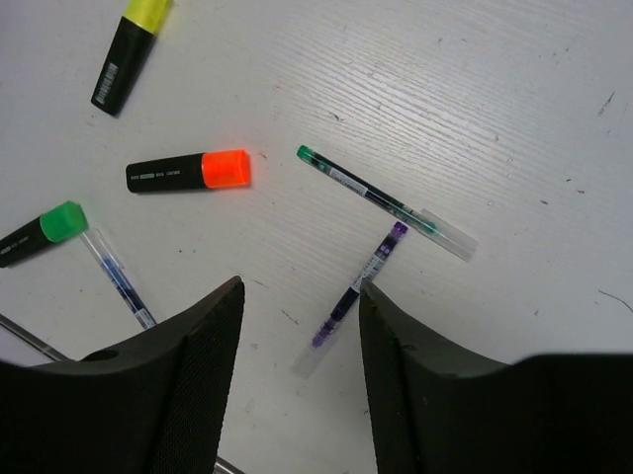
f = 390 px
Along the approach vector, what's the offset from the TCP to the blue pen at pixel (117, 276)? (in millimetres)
103 mm
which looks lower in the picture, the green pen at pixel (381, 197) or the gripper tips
The gripper tips
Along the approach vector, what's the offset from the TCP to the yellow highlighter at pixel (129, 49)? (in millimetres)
222 mm
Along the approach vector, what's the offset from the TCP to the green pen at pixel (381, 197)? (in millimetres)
114 mm
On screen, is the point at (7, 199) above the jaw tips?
Yes
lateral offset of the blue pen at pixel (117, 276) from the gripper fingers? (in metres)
0.166 m left
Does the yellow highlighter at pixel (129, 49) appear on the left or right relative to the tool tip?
Left
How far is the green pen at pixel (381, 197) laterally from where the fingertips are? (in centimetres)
5.0 cm right
